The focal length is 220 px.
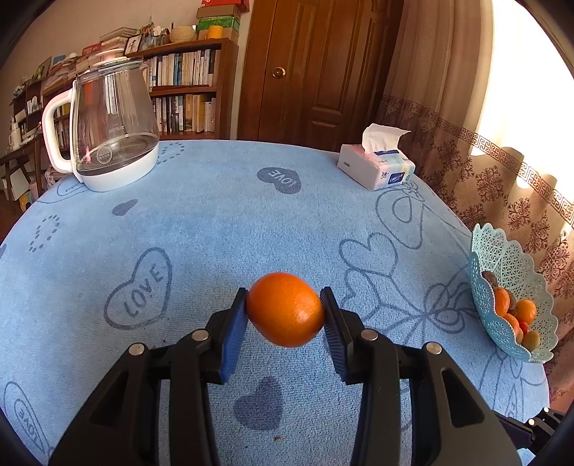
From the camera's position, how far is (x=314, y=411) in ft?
0.35

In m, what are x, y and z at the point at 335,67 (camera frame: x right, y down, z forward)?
(0.289, -0.953, 0.951)

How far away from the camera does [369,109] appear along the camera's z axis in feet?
3.58

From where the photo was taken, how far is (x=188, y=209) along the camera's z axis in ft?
0.74

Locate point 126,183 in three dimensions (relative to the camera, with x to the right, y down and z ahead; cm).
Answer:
(-22.2, -7.5, 24.6)

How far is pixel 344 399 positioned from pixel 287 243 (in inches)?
5.76

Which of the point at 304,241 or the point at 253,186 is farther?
the point at 253,186

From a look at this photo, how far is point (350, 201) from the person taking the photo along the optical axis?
11.34 inches

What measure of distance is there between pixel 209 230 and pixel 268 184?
117mm

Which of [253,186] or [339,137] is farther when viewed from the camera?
[339,137]

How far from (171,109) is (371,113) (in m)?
1.16

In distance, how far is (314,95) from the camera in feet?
3.49

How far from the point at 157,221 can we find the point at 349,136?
1.28 meters

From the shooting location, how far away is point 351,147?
34.1cm

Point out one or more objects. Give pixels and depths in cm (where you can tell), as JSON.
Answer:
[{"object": "tissue box", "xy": [377, 168], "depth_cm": 30.6}, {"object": "glass kettle", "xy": [107, 132]}]

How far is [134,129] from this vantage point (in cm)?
23.0

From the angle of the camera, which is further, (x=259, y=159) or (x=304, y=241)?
(x=259, y=159)

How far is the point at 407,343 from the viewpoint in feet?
0.47
